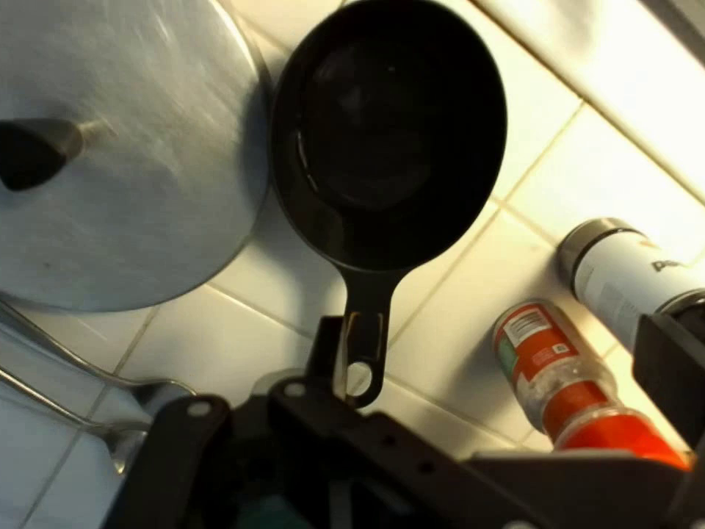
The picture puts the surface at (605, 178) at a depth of 26 centimeters.
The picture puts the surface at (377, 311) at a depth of 23 centimeters.
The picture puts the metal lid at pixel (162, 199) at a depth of 22 centimeters.
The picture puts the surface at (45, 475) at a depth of 31 centimeters.
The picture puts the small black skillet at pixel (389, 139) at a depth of 24 centimeters.
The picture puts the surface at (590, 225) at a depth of 26 centimeters.
